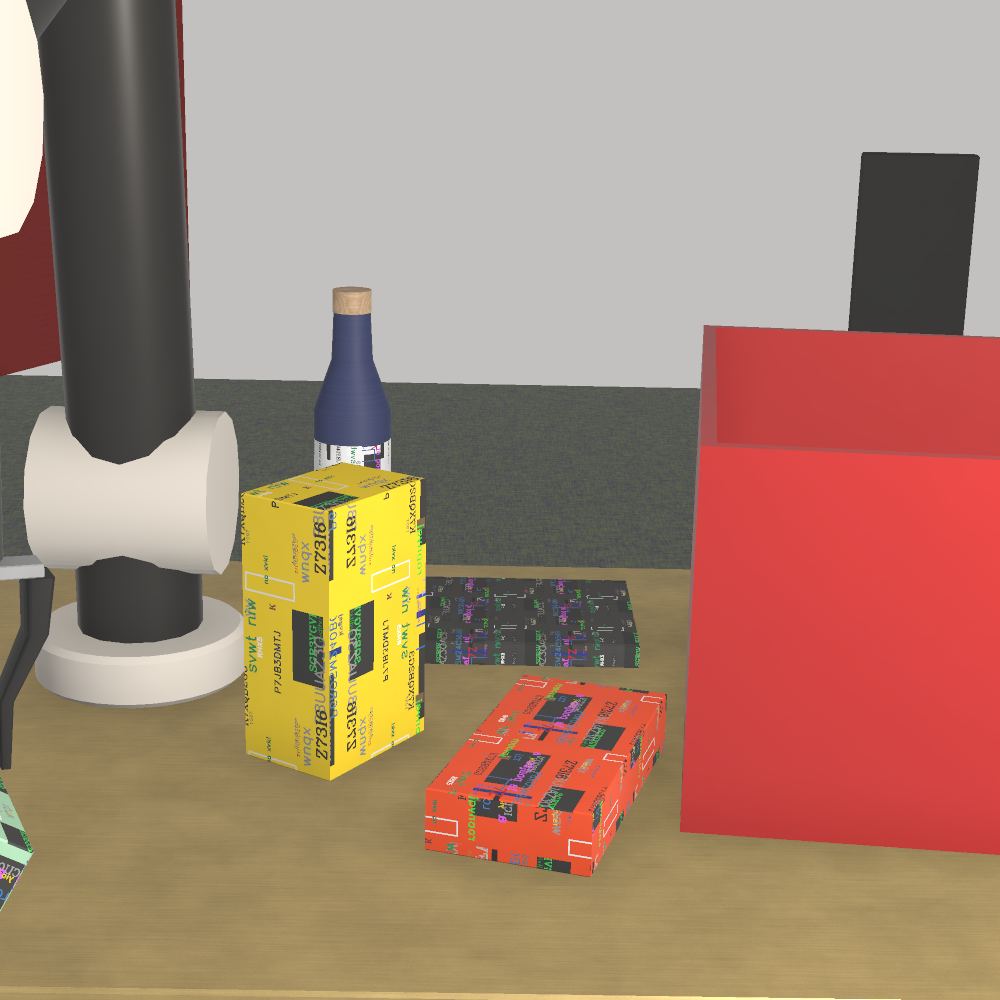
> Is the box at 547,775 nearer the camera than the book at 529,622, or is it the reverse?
The box.
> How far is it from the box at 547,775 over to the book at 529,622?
0.303 meters.
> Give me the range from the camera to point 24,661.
0.736 meters.
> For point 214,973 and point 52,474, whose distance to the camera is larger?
Point 52,474.
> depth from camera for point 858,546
0.896 meters.
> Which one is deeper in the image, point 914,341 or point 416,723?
Point 914,341.
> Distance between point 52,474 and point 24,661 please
0.366 meters.
